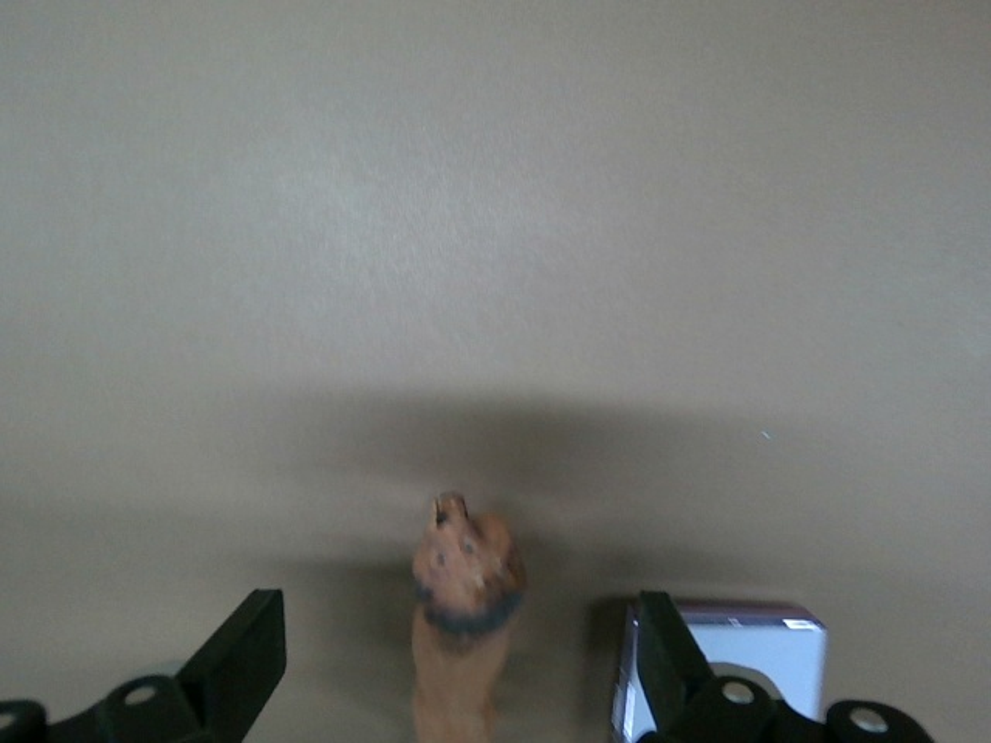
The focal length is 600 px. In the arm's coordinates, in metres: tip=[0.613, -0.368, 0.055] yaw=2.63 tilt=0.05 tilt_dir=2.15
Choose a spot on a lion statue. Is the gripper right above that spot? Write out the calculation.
Lion statue: at (462, 612)
Where the gripper would land: (462, 605)
Offset right in the picture ~ 0.000 m
Offset up in the picture ~ -0.001 m
Picture right, in the arm's axes = (cos(yaw), sin(yaw)) = (cos(2.63), sin(2.63)) = (-0.872, 0.490)
Picture up, in the arm's axes = (-sin(yaw), cos(yaw)) = (-0.490, -0.872)
Move = offset right * picture right + offset up * picture up = 0.000 * (-0.872, 0.490) + (-0.001) * (-0.490, -0.872) = (0.000, 0.001) m
Target = tip + move = (0.613, -0.368) + (0.000, 0.001) = (0.613, -0.367) m
Length of the move = sqrt(0.000**2 + 0.001**2) = 0.001 m
Lined up (within 0.02 m)? 0.001 < 0.02, so yes
